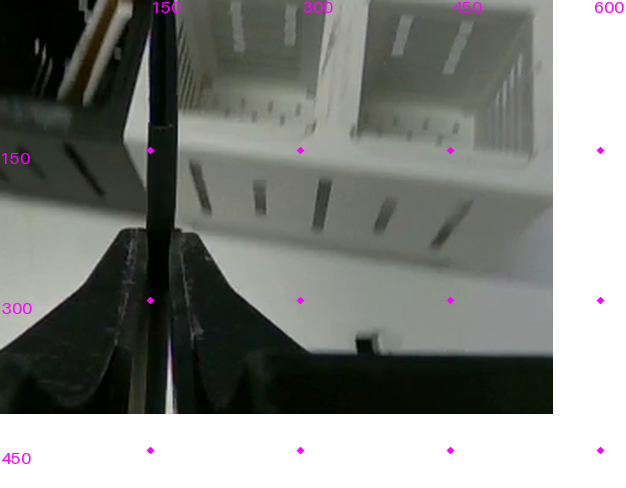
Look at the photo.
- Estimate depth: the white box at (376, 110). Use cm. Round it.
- 43 centimeters
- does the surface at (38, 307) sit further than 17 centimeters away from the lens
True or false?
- true
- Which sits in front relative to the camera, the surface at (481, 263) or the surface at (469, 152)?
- the surface at (469, 152)
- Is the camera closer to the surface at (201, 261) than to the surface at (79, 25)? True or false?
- true
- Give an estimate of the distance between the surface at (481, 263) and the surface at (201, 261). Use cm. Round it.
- 31 centimeters
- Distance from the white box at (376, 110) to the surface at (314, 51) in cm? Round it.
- 7 centimeters
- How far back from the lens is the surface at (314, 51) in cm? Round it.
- 39 centimeters
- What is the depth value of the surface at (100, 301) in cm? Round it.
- 10 centimeters
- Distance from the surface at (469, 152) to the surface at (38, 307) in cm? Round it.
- 26 centimeters
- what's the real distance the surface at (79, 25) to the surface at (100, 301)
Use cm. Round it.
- 32 centimeters
